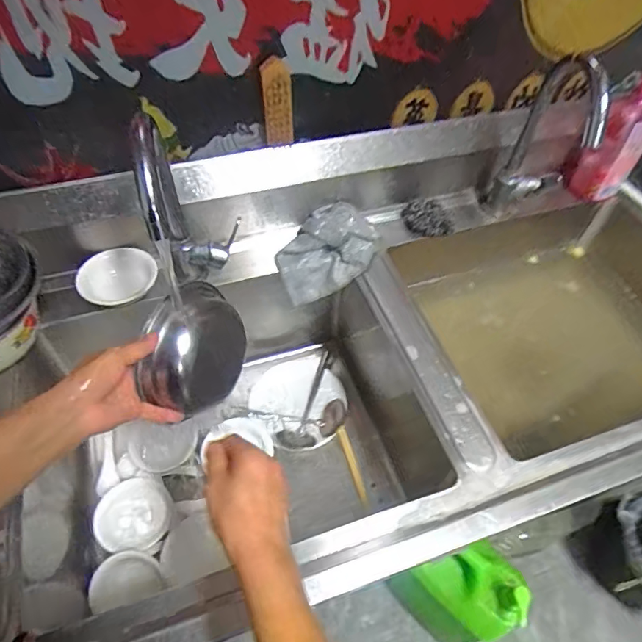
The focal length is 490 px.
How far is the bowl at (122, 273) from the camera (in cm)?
73.7
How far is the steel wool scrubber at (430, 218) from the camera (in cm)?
85.8
